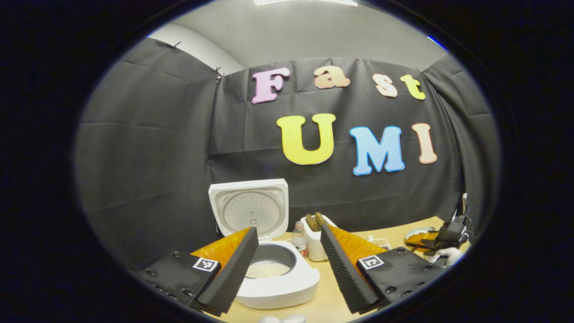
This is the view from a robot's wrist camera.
How distant is the spot at pixel (248,140) from the spot at pixel (235,141) in centimetres? A rough figure will do.

10 centimeters

open rice cooker visible?

yes

If you stretched a string from the spot at pixel (214,186) straight to the spot at pixel (332,176), how long would it be in centimetres? A rough figure will do.

65 centimeters

